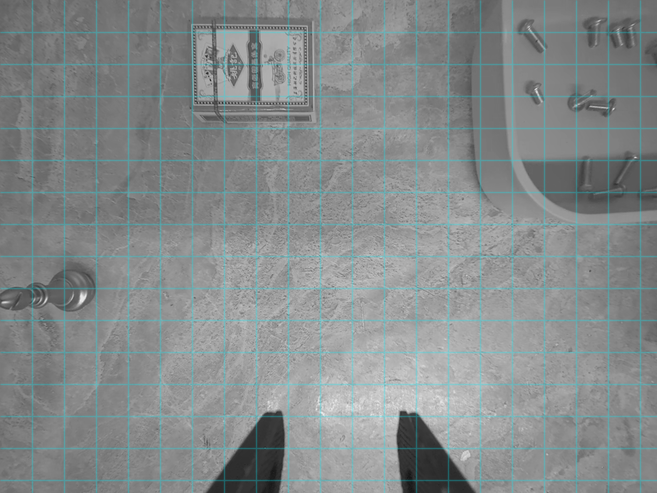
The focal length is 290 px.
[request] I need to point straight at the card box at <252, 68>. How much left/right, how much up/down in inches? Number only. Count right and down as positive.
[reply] (-2.5, -4.2)
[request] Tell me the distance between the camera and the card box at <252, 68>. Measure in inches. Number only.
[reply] 7.9
